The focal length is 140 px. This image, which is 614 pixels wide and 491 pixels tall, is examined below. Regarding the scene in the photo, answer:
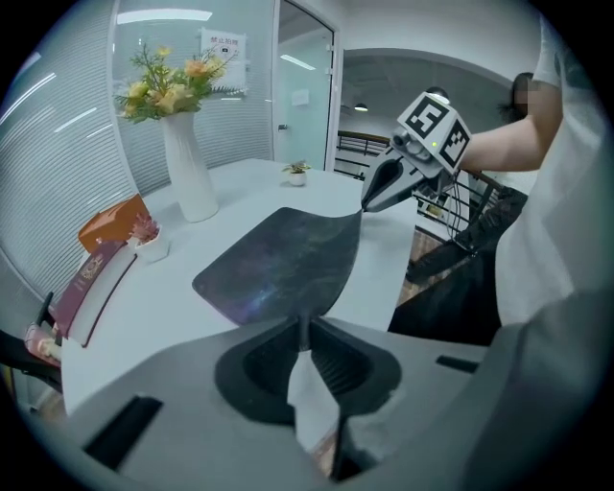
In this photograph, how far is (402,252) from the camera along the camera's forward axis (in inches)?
9.38

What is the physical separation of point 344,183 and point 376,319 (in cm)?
47.7

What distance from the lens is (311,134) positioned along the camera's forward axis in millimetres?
1763

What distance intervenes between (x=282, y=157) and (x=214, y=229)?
247.6cm

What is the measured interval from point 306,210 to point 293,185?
0.590ft

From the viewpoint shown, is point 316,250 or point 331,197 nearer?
point 316,250

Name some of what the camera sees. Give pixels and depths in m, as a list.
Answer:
- mat (283,264): 0.214 m

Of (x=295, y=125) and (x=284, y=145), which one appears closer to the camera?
(x=295, y=125)

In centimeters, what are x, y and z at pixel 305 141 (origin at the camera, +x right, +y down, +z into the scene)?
(-0.2, -154.2, 187.0)

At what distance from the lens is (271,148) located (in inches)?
45.09

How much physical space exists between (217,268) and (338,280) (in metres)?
0.183

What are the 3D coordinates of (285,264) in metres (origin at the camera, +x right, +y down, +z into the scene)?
(-0.030, 0.028, 0.214)

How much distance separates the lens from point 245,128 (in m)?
0.876

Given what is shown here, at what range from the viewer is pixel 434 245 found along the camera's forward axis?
4.541ft

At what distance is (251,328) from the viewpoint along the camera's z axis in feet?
0.265

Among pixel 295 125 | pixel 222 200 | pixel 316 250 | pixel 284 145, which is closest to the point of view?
pixel 316 250

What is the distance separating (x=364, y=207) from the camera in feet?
0.759

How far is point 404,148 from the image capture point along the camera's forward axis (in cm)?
17.0
